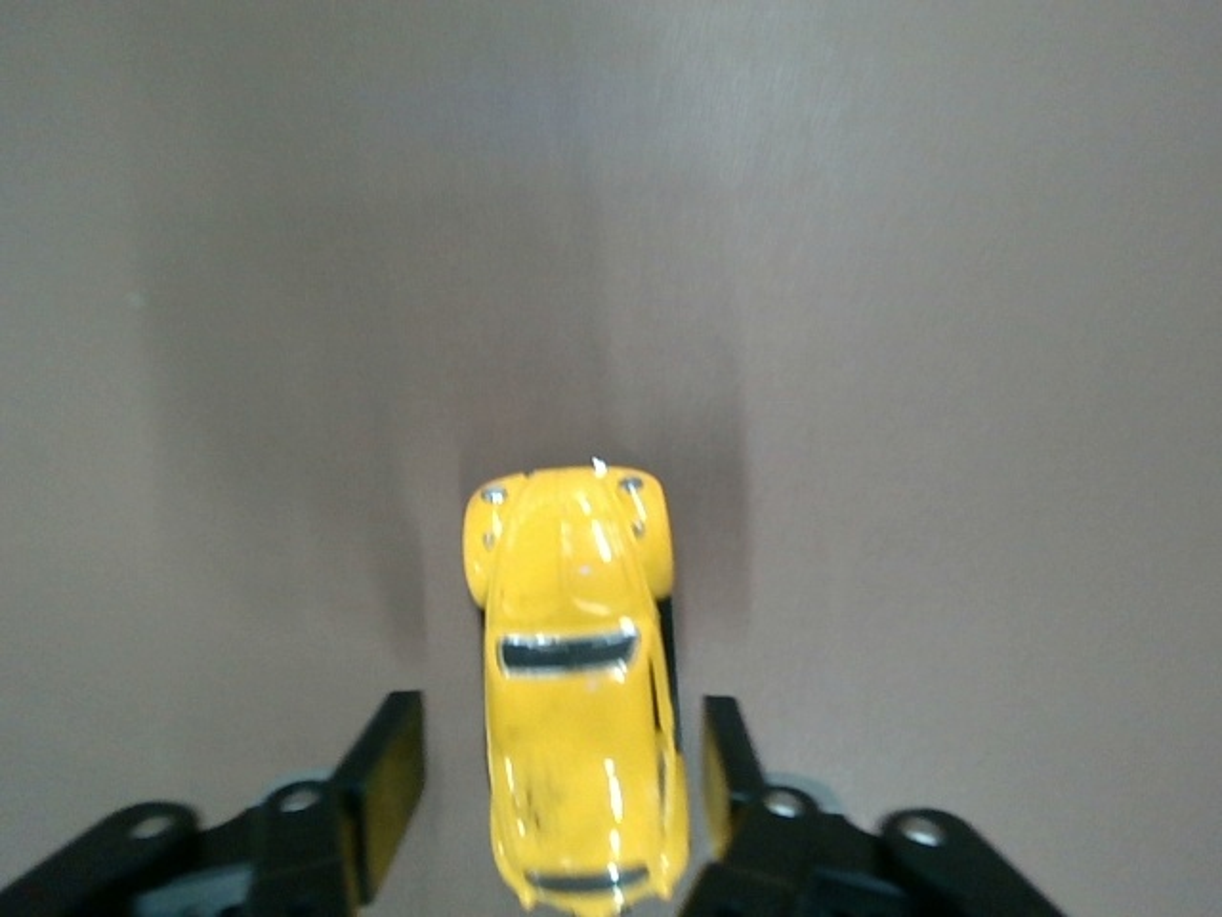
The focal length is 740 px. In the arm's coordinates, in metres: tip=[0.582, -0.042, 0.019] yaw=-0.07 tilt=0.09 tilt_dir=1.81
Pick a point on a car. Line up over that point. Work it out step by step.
Car: pixel (571, 688)
Spot straight below the gripper: (567, 730)
Gap right in the picture ≈ 0.003 m
Gap up in the picture ≈ 0.016 m
Picture right, in the arm's axes = (cos(yaw), sin(yaw)) = (cos(-0.07), sin(-0.07)) = (0.998, -0.070)
Picture up, in the arm's axes = (-sin(yaw), cos(yaw)) = (0.070, 0.998)
Move = gap right × picture right + gap up × picture up = 0.003 × (0.998, -0.070) + 0.016 × (0.070, 0.998) = (0.004, 0.016) m
Target = tip + move = (0.582, -0.042) + (0.004, 0.016) = (0.586, -0.026) m
Distance to move = √(0.004² + 0.016²) = 0.016 m
Lined up before the move (within 0.02 m)? 0.016 < 0.02, so yes
